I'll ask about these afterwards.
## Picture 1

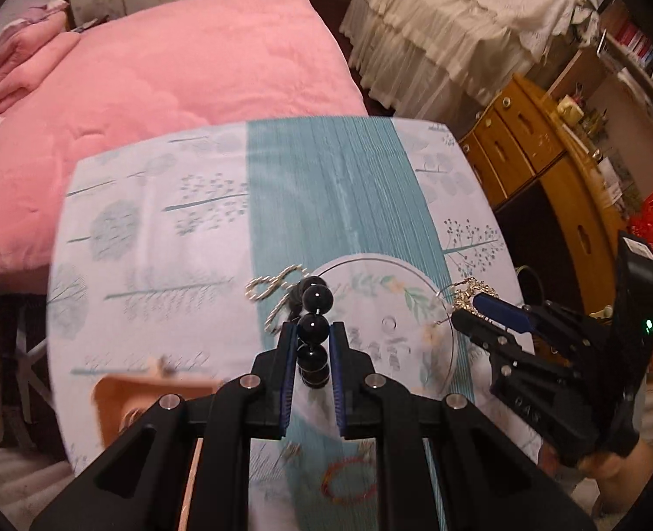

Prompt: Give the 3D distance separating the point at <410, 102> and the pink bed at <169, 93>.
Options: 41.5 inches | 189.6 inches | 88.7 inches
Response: 41.5 inches

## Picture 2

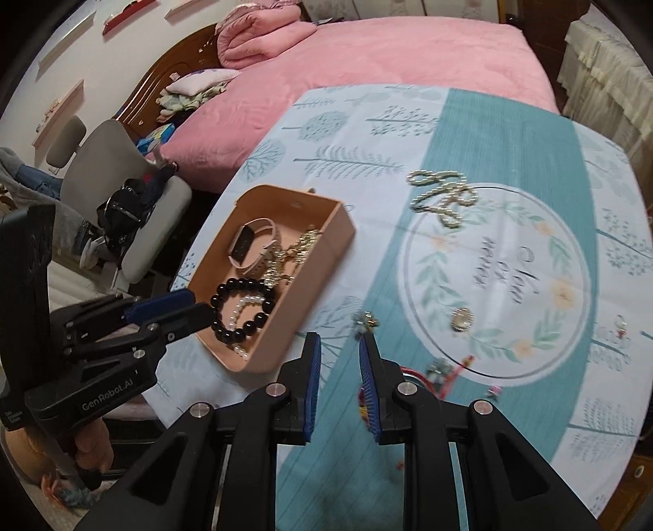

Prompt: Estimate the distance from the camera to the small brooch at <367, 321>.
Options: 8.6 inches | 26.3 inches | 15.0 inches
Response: 8.6 inches

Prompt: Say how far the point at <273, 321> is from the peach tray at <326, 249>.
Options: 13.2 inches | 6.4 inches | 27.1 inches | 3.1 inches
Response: 3.1 inches

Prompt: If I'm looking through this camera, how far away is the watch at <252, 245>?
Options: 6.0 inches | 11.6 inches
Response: 11.6 inches

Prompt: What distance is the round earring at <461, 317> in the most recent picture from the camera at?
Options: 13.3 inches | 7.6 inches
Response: 7.6 inches

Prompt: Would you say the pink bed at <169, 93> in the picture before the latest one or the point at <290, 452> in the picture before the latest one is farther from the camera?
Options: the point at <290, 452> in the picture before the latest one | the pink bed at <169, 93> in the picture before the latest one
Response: the pink bed at <169, 93> in the picture before the latest one

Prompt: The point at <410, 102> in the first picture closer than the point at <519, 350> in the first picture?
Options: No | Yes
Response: No

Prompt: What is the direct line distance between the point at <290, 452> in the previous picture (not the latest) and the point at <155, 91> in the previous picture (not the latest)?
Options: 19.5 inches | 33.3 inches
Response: 33.3 inches

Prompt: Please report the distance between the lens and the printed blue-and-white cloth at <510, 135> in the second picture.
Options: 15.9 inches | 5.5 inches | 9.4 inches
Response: 9.4 inches

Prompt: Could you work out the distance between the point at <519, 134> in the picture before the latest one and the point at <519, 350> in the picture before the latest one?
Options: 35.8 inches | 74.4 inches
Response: 35.8 inches

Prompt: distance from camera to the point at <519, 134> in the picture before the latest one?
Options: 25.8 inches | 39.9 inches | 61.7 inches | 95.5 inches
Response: 25.8 inches

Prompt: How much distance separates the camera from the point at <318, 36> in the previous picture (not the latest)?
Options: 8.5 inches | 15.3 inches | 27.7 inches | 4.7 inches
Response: 27.7 inches

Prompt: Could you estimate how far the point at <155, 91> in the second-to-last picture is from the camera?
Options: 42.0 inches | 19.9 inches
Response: 19.9 inches

